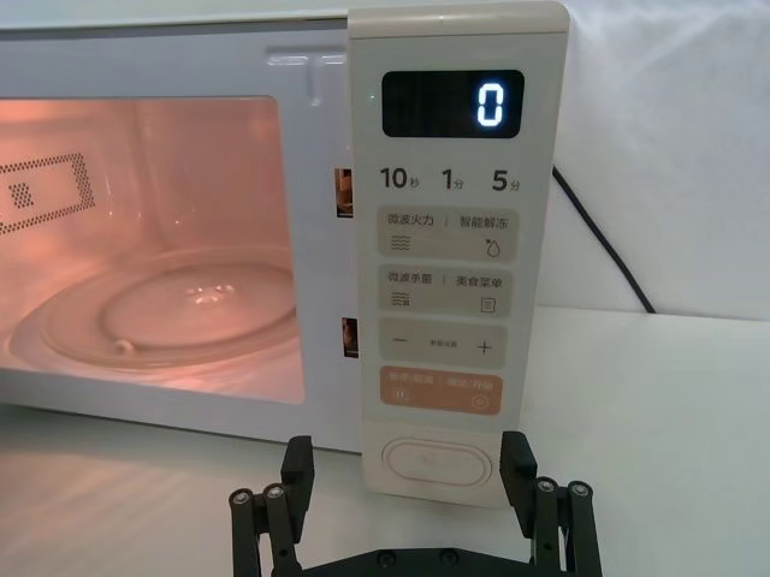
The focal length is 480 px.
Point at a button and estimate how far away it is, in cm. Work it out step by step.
Position in the image: (415, 459)
Edges: (382, 455), (491, 469)
Apparent size = √((491 - 382)² + (469 - 455)²) = 110 px
Physical size ≈ 5.6 cm
Distance = focal length · physical size / apparent size = 480 · 5.6 / 110 = 24.4 cm
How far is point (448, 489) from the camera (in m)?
0.252
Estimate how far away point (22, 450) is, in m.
0.315
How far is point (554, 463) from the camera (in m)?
0.303
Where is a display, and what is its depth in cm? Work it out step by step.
Position in the image: (434, 102)
Edges: (383, 103), (521, 103)
Apparent size = 521 - 383 = 138 px
Physical size ≈ 5.1 cm
Distance = focal length · physical size / apparent size = 480 · 5.1 / 138 = 17.7 cm
